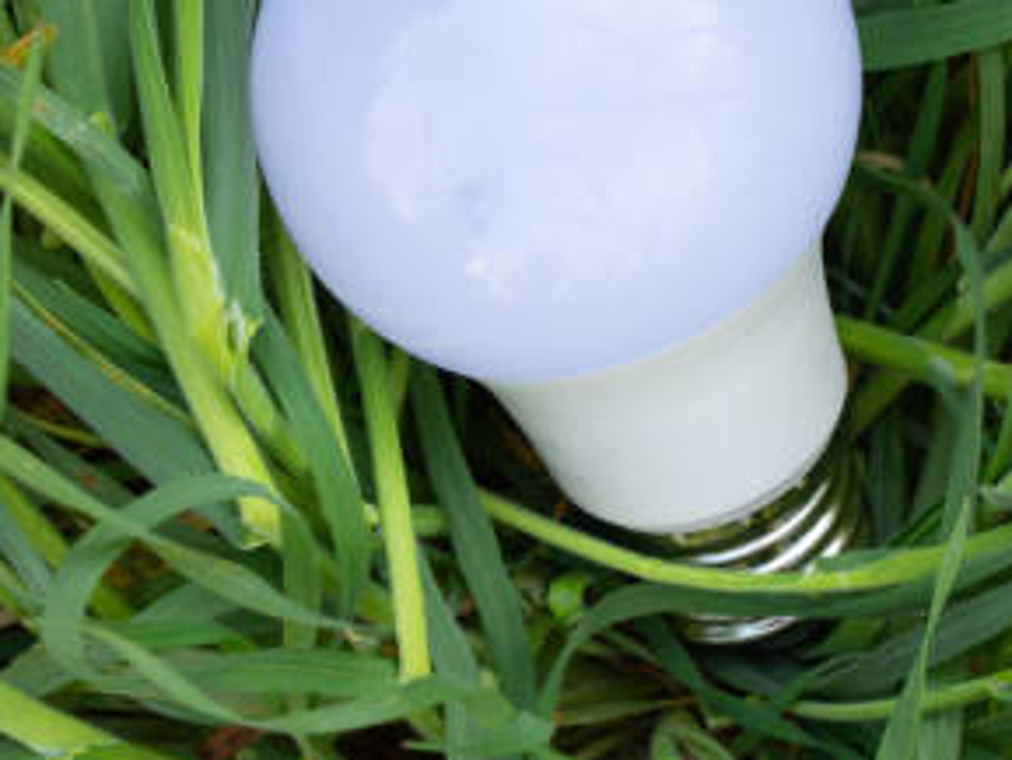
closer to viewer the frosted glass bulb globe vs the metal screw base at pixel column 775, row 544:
frosted glass bulb globe
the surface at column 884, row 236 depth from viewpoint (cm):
33.9
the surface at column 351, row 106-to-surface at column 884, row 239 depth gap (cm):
10.2
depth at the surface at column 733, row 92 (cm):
23.8
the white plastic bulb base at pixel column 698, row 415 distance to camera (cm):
27.1
